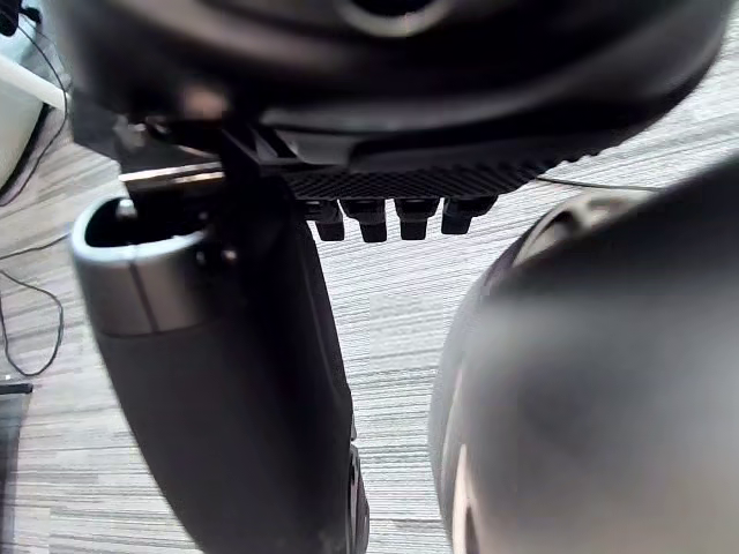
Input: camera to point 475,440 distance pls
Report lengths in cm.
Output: 9.2 cm
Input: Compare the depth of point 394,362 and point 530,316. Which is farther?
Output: point 394,362
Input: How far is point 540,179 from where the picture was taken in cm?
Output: 56.0 cm
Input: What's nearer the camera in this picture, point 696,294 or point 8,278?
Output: point 696,294
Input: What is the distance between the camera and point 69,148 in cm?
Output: 98.7 cm
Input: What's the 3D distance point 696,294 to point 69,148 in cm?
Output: 138.3 cm
